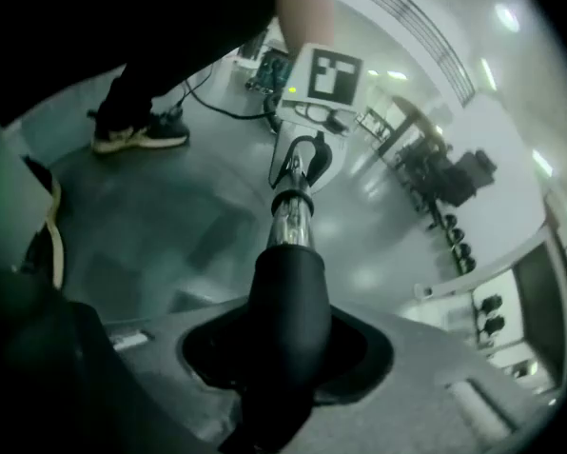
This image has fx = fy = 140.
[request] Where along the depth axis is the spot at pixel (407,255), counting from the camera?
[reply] 58.2 cm
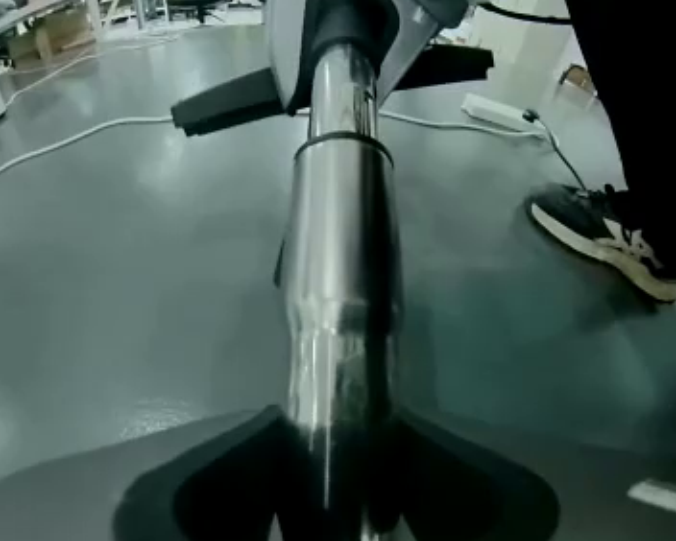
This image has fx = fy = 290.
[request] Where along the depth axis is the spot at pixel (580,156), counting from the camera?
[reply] 62.4 cm
